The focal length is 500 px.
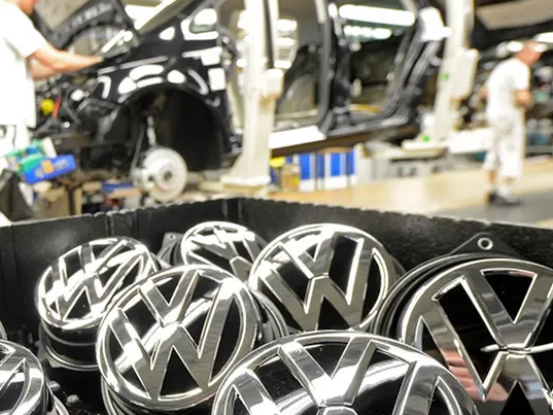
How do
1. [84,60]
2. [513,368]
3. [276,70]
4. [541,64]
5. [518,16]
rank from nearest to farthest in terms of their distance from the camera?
1. [513,368]
2. [84,60]
3. [276,70]
4. [518,16]
5. [541,64]

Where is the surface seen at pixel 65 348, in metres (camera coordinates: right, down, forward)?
(-0.39, 0.26, 0.88)

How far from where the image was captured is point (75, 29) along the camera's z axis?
3405 millimetres

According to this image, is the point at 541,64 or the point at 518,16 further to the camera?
the point at 541,64

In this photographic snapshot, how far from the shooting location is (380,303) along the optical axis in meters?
0.87

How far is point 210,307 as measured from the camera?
0.79 m

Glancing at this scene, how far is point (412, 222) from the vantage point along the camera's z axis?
109 centimetres

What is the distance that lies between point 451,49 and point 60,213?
383 cm

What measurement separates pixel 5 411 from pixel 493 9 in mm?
6896

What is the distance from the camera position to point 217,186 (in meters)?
4.08

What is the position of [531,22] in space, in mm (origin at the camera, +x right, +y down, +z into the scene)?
(2985, -2191, 6367)

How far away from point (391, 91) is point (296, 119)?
1075mm

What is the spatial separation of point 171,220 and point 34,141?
6.62ft

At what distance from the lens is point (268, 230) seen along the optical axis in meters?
1.42

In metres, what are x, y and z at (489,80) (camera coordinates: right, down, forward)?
(2.24, -1.35, 5.67)

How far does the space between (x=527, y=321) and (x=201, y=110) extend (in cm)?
342

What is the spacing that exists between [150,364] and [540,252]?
0.66m

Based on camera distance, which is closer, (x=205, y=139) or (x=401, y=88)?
(x=205, y=139)

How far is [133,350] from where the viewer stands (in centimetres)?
71

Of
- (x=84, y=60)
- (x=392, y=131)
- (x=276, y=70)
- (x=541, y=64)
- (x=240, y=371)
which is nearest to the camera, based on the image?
(x=240, y=371)

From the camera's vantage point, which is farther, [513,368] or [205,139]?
[205,139]

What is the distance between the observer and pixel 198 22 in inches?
134

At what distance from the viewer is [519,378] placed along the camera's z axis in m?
0.71
